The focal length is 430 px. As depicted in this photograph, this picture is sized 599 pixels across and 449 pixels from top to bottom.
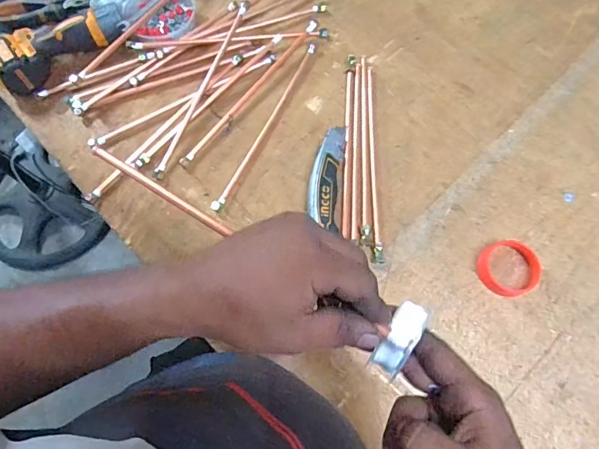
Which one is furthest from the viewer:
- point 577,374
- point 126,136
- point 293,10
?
point 293,10

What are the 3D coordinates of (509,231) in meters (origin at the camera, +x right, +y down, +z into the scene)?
(0.272, 0.007, 0.578)

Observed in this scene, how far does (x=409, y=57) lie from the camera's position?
0.66m

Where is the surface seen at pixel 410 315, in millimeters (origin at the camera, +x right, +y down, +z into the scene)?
(73, 59, 294)

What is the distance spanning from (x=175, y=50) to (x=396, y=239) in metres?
0.43

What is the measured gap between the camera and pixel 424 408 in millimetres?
315

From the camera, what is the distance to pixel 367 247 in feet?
1.86

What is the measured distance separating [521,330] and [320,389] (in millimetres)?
253

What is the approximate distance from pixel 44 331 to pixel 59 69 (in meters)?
0.55

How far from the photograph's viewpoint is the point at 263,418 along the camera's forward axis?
0.908ft

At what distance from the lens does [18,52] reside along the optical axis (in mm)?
602

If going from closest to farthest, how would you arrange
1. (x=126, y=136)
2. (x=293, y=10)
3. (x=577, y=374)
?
(x=577, y=374)
(x=126, y=136)
(x=293, y=10)

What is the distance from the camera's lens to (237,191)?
0.59 m

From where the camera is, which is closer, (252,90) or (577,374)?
(577,374)

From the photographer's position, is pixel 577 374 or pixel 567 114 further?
pixel 567 114

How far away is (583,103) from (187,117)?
57.6 centimetres

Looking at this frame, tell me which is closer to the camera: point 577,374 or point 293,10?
point 577,374

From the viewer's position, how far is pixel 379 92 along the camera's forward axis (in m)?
0.64

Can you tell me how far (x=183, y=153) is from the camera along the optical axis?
0.60m

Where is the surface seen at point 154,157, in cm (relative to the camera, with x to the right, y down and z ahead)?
(-20.6, -9.6, 59.8)

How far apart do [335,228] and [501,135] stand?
0.28m

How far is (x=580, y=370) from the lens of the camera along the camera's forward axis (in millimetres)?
530

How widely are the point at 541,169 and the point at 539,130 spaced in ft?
0.20
